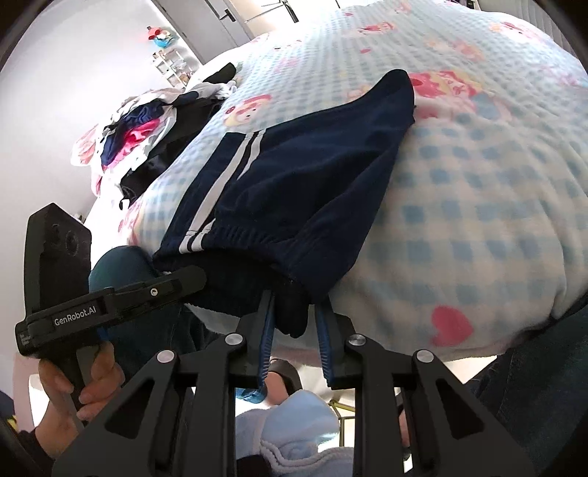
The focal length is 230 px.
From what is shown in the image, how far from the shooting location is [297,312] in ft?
0.354

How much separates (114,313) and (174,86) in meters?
2.978

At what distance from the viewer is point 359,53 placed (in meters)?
0.376

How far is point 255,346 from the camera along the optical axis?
0.073 m

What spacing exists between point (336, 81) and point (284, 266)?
367 mm

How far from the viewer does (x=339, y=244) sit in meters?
0.120

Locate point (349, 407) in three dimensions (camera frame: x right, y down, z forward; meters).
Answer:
(0.148, 0.437, 0.452)

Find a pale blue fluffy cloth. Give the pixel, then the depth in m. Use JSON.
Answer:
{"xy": [294, 421], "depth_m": 0.245}

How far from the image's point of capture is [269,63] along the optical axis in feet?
1.953

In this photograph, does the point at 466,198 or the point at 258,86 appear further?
the point at 258,86

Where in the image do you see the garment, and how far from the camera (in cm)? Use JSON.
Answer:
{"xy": [312, 175], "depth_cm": 14.6}

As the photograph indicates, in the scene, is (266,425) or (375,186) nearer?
(375,186)

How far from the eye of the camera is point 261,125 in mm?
323

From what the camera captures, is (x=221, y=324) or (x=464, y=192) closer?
(x=464, y=192)

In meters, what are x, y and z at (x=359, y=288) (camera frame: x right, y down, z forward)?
(0.048, 0.035, 0.152)

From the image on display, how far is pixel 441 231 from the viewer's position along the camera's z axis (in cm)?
13.1

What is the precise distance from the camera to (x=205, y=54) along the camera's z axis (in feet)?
6.795

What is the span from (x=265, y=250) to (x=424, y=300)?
10.8 centimetres

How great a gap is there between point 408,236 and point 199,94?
0.653 m
